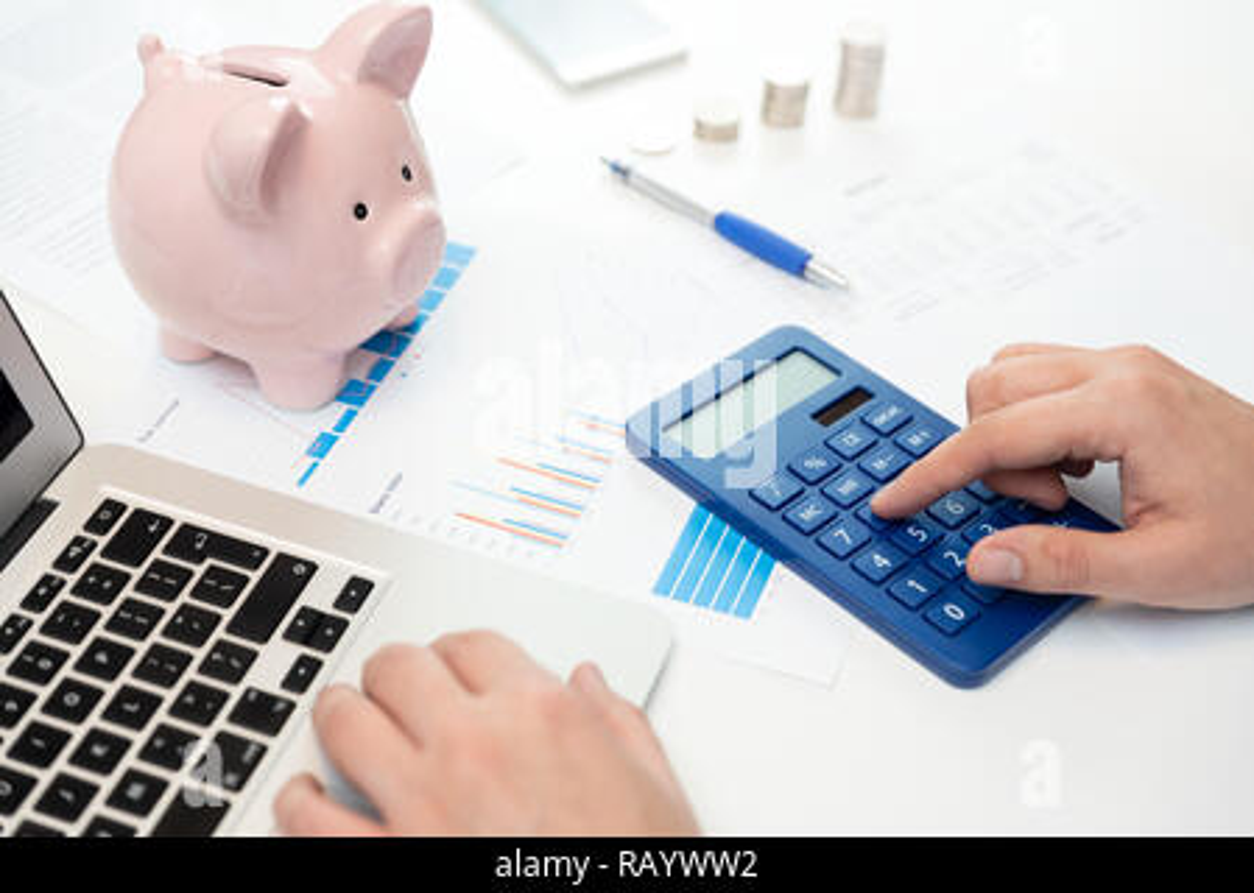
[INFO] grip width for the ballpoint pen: 1.2cm
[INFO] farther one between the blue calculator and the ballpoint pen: the ballpoint pen
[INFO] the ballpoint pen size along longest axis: 11.8cm
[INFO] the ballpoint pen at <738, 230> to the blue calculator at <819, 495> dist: 16.1cm
